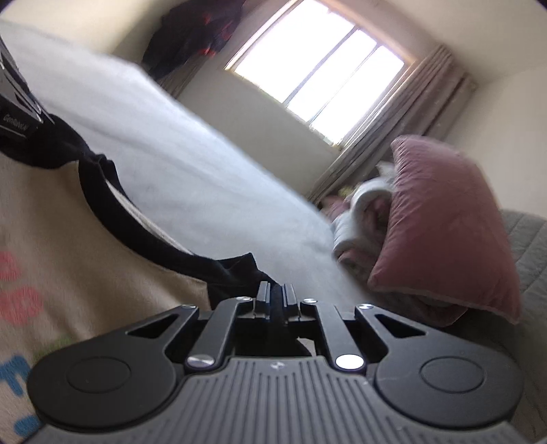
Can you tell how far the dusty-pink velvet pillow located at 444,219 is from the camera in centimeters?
47 cm.
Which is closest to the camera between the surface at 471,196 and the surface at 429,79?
The surface at 471,196.
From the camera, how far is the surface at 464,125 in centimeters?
168 cm.
